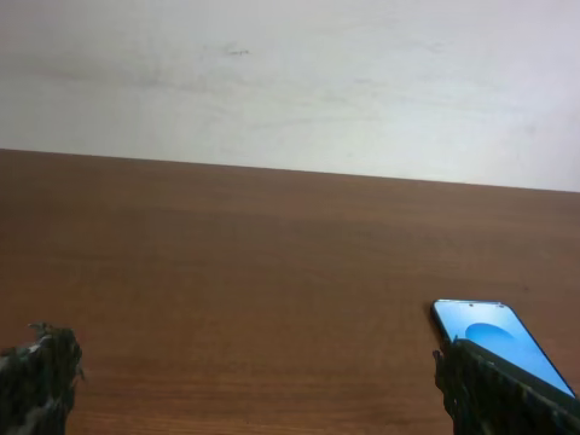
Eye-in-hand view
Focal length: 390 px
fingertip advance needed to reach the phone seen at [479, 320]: 0.203 meters
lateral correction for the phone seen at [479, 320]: right
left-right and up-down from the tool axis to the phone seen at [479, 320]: 0.191 meters right, then 0.164 meters down
